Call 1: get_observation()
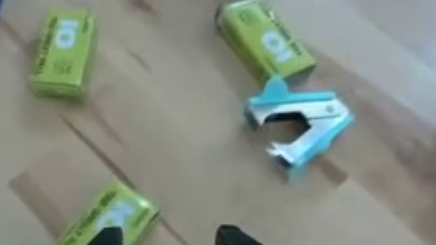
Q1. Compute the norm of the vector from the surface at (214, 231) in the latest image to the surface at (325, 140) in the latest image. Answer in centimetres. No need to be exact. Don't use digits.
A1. Seven centimetres.

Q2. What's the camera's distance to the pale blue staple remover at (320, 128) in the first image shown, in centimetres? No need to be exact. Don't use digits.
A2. Twenty-seven centimetres.

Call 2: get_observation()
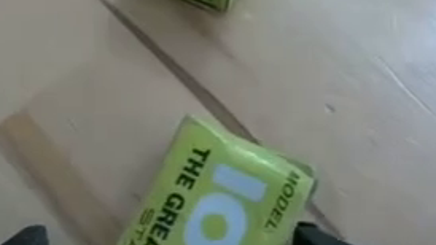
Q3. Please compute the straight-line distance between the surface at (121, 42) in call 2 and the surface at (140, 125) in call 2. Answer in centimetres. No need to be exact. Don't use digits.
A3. Two centimetres.

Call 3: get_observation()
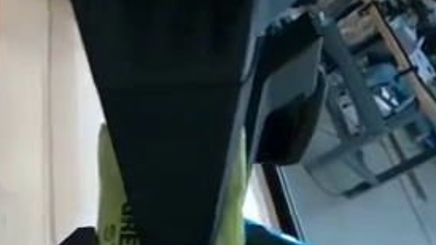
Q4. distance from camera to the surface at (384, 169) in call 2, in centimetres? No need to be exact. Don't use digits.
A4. Twelve centimetres.

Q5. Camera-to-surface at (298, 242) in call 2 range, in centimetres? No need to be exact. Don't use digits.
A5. Ten centimetres.

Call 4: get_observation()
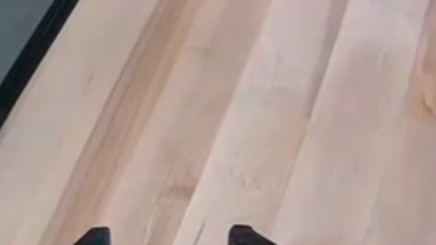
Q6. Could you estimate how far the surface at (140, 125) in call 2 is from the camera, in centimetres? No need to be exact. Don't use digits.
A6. Eleven centimetres.

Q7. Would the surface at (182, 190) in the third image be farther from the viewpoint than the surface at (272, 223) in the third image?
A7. No.

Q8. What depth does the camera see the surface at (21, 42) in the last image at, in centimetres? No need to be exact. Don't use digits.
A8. One hundred fifty-six centimetres.

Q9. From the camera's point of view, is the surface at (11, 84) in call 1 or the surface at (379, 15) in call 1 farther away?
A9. The surface at (379, 15) in call 1.

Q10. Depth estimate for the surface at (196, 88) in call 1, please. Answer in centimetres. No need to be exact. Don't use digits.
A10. Twenty-nine centimetres.

